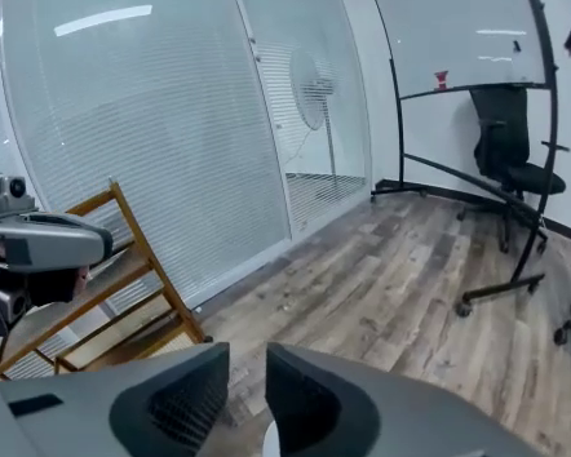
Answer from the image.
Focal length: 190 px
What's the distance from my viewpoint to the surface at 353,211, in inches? Approximately 63.1 inches
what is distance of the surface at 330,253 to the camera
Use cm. Approximately 113.0 centimetres
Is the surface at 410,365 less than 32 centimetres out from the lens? No
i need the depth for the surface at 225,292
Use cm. Approximately 94.9 centimetres
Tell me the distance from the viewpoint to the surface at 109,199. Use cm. Approximately 33.6 centimetres
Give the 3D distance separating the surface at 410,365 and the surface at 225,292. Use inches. Approximately 34.0 inches
